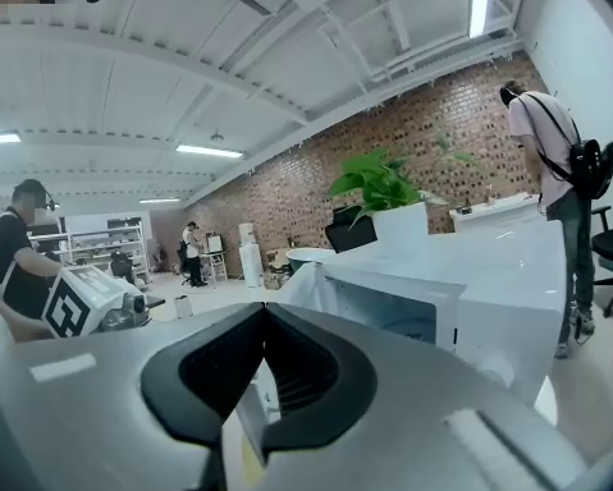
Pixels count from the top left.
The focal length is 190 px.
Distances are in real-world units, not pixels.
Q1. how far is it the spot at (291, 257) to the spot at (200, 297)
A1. 2.08 meters.

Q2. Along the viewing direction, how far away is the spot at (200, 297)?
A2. 3.41 meters.

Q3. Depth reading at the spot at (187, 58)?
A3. 1.10 meters.

